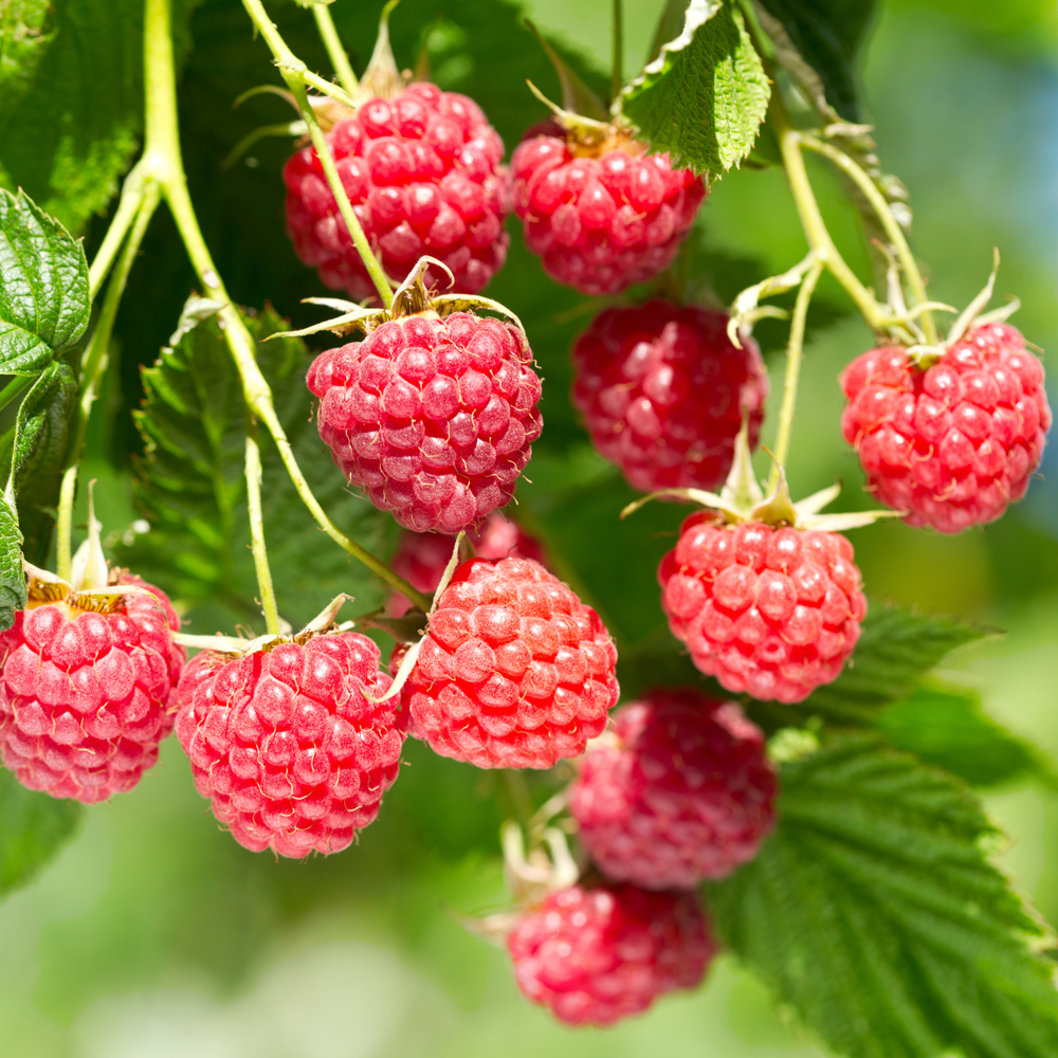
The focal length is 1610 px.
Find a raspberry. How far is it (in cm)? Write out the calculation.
Pixel: (431, 416)
Endpoints: (308, 382), (532, 441)
Span in the image = √((532 − 308)² + (441 − 382)²) = 232 px
Physical span ≈ 2.0 cm
Distance from the camera = focal length × physical span ÷ span in the image = 1610 × 2.0 ÷ 232 = 13.9 cm
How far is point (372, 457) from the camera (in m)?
0.14
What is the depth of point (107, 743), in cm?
14.4
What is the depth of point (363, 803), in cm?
14.2
